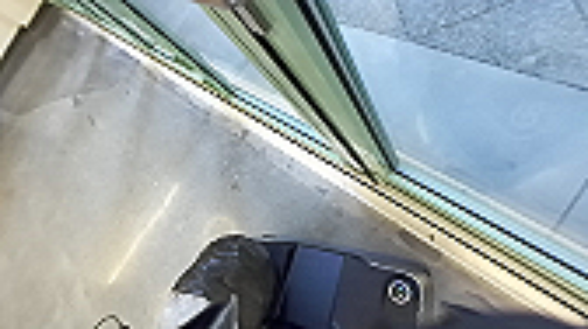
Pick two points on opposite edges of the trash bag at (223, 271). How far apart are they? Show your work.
Actual span ≈ 23.4 cm
Endpoints: (198, 257), (271, 298)
Apparent span = √((271 − 198)² + (298 − 257)²) = 84 px
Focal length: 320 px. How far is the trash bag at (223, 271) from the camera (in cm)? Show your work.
Depth = focal length × actual span ÷ apparent span = 320 × 23.4 ÷ 84 = 89.1 cm
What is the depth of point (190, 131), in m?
1.764
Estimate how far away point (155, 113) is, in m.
1.953
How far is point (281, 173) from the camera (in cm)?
141.0
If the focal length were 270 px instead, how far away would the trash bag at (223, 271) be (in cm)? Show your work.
Depth = focal length × actual span ÷ apparent span = 270 × 23.4 ÷ 84 = 75.2 cm
